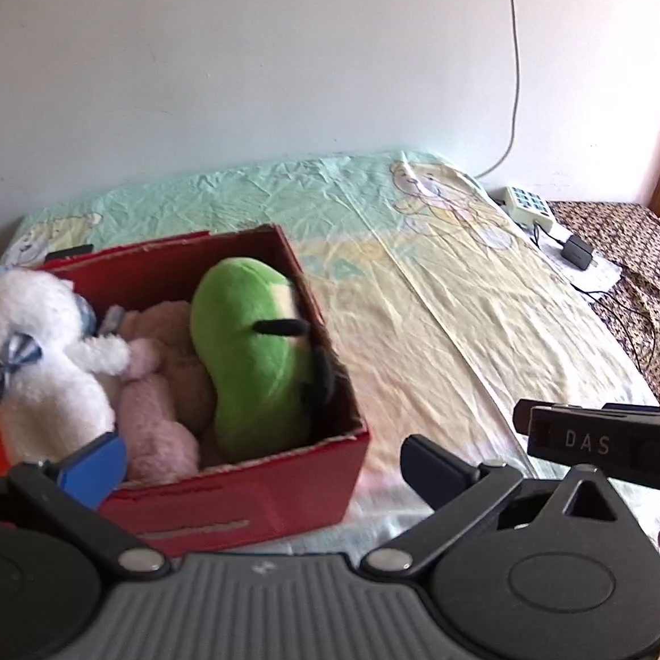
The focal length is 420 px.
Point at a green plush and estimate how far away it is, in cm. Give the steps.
Pixel: (249, 331)
Edge pixels: (206, 367), (308, 342)
Size in the image = √((308 - 206)² + (367 - 342)²) = 105 px
True size ≈ 6.3 cm
Depth = focal length · true size / size in the image = 420 · 6.3 / 105 = 25.2 cm
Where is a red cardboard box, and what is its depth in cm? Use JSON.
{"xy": [300, 491], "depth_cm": 21.4}
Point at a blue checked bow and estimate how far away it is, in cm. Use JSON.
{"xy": [22, 349], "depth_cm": 19.2}
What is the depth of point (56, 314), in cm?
20.5
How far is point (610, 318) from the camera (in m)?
0.574
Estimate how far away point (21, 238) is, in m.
0.572
